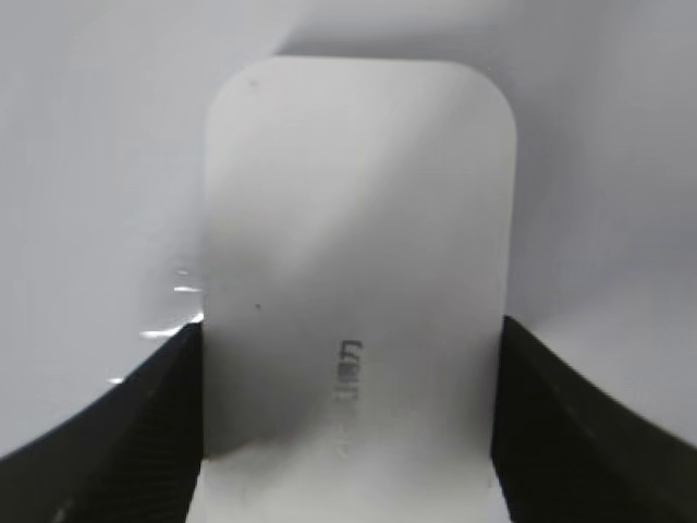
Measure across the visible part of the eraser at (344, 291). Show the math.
Real size ≈ 6.0 cm
Edge pixels: (202, 288), (504, 295)
Size in pixels = sqrt((504 - 202)^2 + (295 - 288)^2) = 302 px
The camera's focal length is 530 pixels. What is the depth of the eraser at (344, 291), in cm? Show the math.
Depth = focal length * real size / size in pixels = 530 * 6.0 / 302 = 10.5 cm
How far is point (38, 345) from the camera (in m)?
0.155
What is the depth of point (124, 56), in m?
0.137
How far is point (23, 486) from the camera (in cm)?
6.3
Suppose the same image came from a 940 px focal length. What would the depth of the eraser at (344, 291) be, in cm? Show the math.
Depth = focal length * real size / size in pixels = 940 * 6.0 / 302 = 18.7 cm
